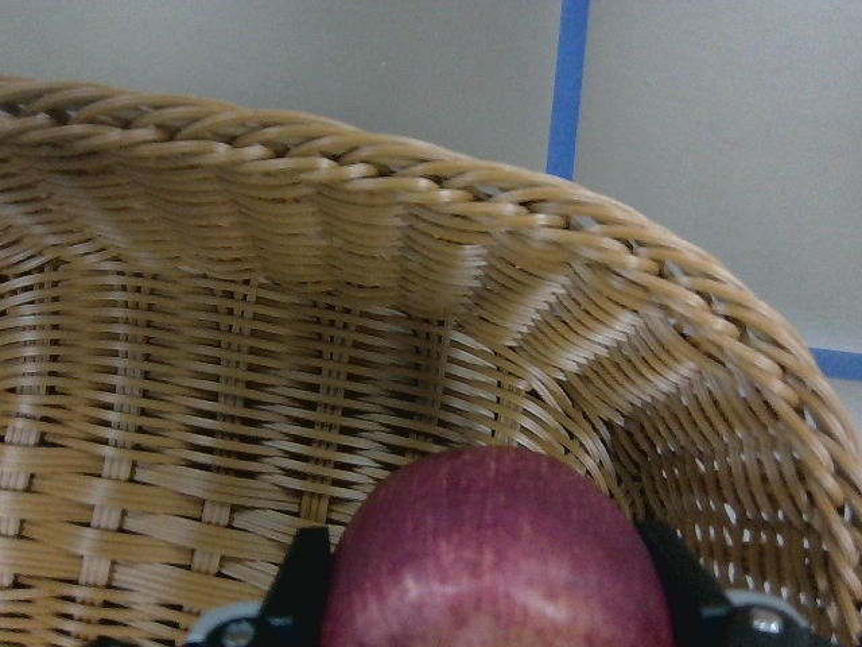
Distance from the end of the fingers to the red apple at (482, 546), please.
Roughly 40mm.
